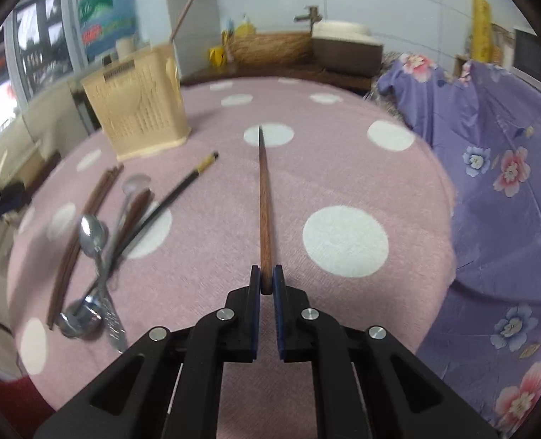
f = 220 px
(1) How far does the camera sit from the point at (209,220)?
A: 17.9 cm
B: 8.2 cm
Solution: A
(2) How far does the point at (167,123) lie from the point of view of this shot?
A: 14.8 cm
B: 7.9 cm
C: 4.2 cm
D: 27.6 cm
Solution: D
(3) Is the gap between the camera and the point at (297,225) smaller than 7.5 cm?
A: Yes
B: No
Solution: B
(4) What's the distance to the point at (368,281) from the camera position?
A: 13.1 cm
B: 22.0 cm
Solution: A
(5) What is the distance between the camera and the point at (227,81)?
A: 55.8 cm
B: 26.7 cm
Solution: A
(6) In terms of depth, which comes first from the camera: the point at (266,324) or the point at (151,132)?
A: the point at (151,132)
B: the point at (266,324)
Solution: B
(7) how far away is the point at (167,123) from the point at (151,132)
A: 3.1 cm
B: 2.0 cm
Solution: A
(8) distance the point at (297,225) and the point at (368,281)
A: 6.8 cm
B: 3.8 cm
Solution: A
